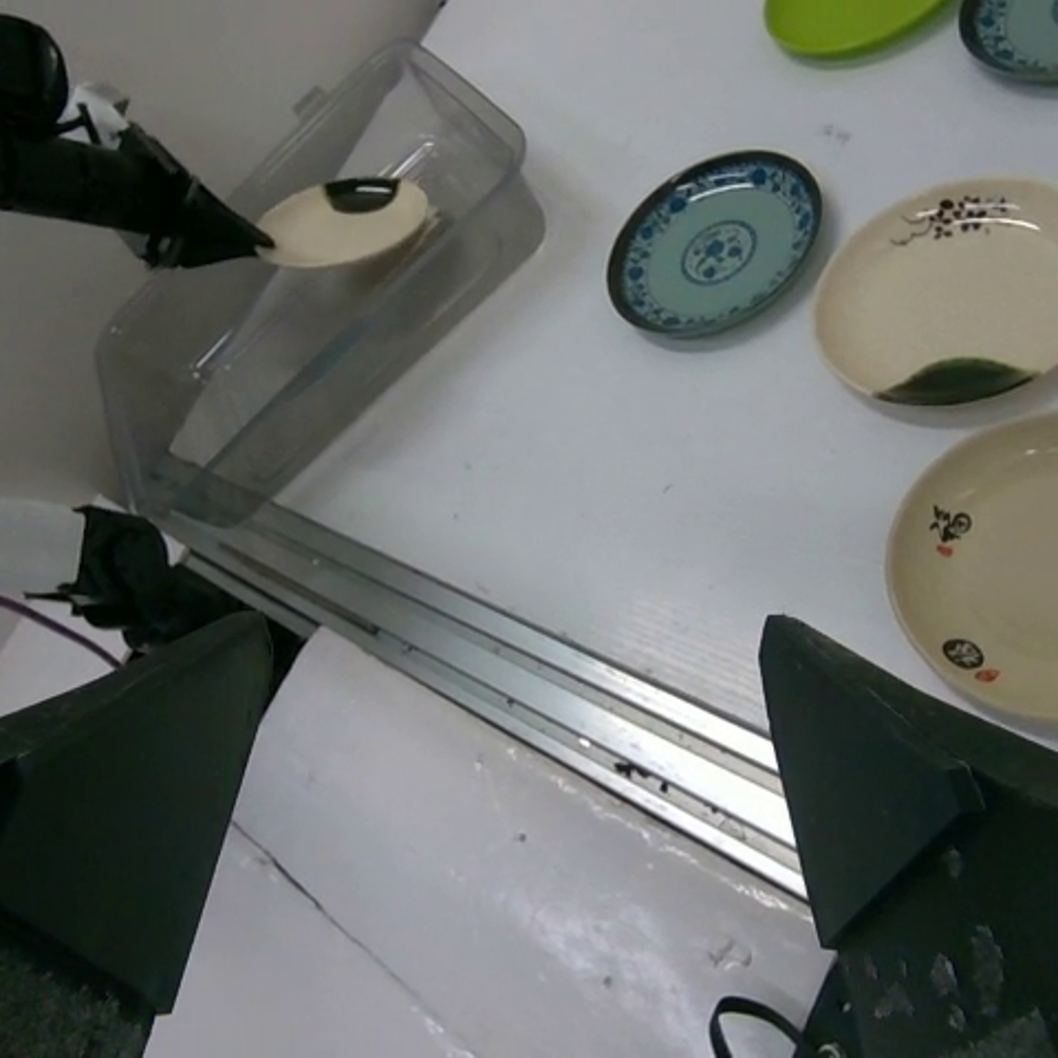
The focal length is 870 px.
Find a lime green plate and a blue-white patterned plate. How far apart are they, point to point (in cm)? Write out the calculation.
Lime green plate: pixel (816, 34), depth ≈ 61.5 cm
Blue-white patterned plate: pixel (717, 241), depth ≈ 58.8 cm
Offset across the image ≈ 17.7 cm
Depth offset = 61.5 − 58.8 = 2.7 cm
Distance = √(offset across the image² + depth offset²) = √(17.7² + 2.7²) = 17.9 cm
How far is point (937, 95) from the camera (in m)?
0.546
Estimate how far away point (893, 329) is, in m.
0.493
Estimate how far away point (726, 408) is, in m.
0.532
